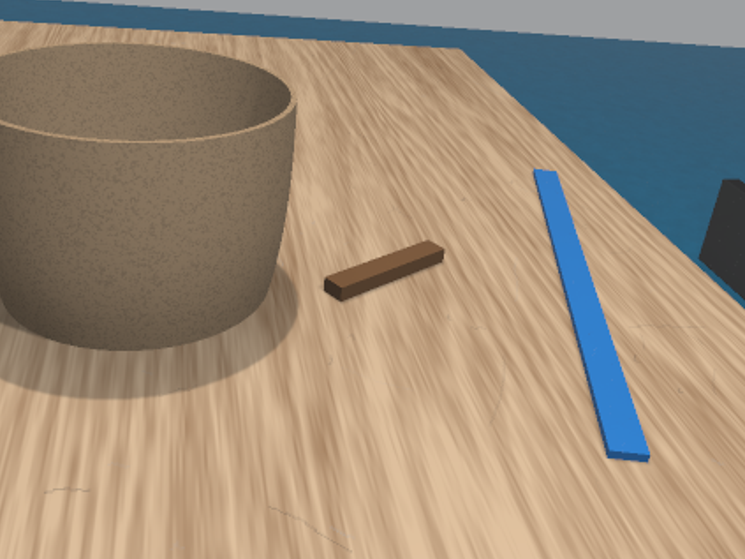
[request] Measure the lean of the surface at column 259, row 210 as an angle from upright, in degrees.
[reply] 3 degrees
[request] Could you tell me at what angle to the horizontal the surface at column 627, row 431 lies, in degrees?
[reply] 0 degrees
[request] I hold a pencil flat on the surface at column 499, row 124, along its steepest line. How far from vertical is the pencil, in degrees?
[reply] 90 degrees
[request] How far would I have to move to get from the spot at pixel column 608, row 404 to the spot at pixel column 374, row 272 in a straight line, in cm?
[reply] 10.9 centimeters
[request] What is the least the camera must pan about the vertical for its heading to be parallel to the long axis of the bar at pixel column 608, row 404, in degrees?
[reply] 1 degree
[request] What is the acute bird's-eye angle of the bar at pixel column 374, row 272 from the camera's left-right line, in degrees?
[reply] 43 degrees
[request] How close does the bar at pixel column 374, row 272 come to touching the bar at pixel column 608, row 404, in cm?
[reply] 5.2 centimeters
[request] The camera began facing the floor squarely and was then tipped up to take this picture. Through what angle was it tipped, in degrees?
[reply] 60 degrees
